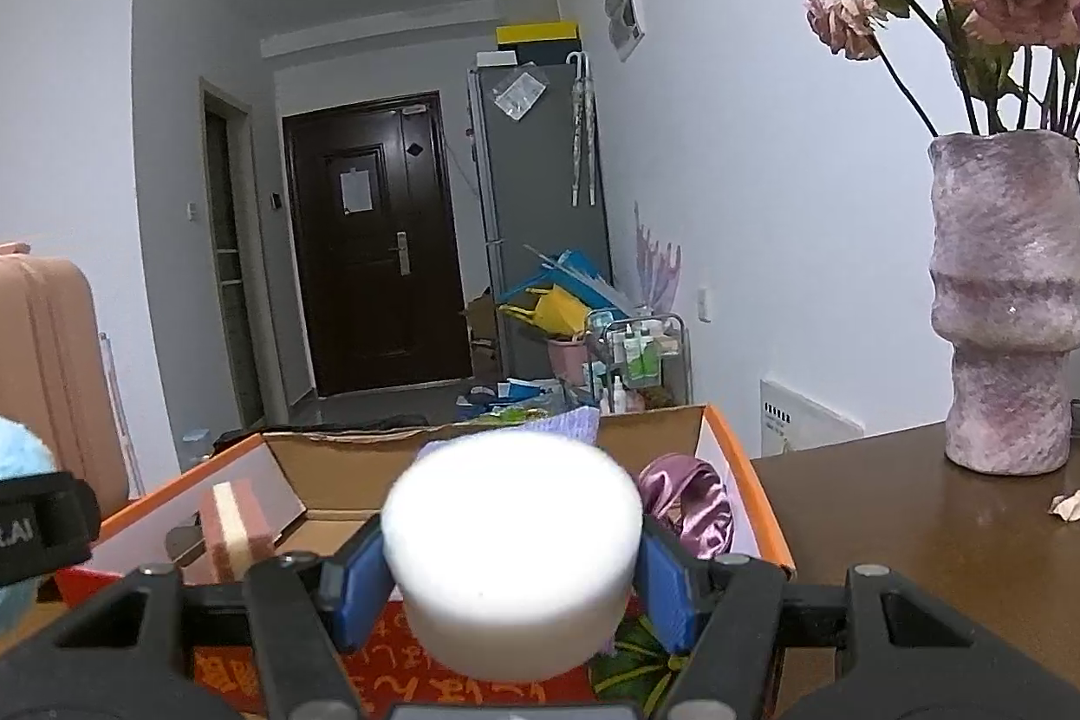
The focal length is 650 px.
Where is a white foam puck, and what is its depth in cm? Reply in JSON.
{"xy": [511, 535], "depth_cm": 12.2}
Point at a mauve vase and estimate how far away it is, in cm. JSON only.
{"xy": [1012, 257], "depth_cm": 32.5}
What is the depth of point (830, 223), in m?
1.005
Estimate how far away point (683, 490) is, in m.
0.310
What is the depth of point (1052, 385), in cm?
33.7
